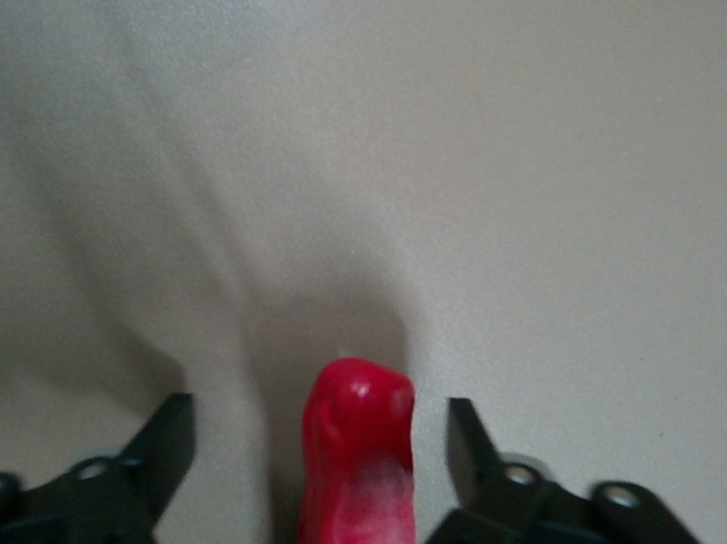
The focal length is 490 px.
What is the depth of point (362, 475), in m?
0.121
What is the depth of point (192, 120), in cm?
14.3
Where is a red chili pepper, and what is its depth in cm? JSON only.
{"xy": [357, 417], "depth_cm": 11.9}
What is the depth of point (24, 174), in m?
0.135
